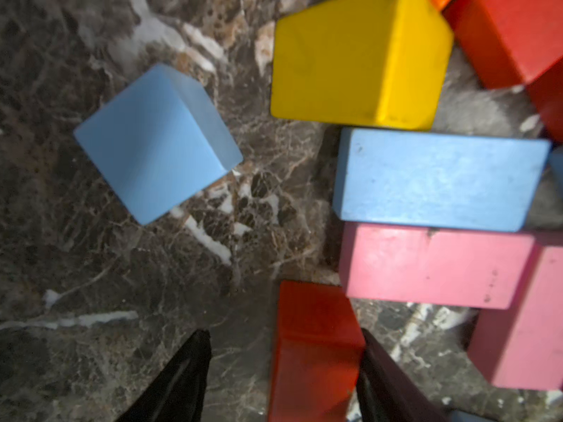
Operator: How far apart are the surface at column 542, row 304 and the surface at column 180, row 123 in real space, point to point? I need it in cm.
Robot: 13.4 centimetres.
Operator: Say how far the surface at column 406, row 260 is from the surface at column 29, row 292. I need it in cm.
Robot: 16.7 centimetres.
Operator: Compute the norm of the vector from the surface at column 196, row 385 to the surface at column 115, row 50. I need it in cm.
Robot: 11.3 centimetres.
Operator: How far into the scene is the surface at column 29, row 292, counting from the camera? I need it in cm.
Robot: 11.0 centimetres.
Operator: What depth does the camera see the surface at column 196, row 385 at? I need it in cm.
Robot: 8.3 centimetres.
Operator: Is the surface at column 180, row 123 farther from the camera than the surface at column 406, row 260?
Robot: Nope.
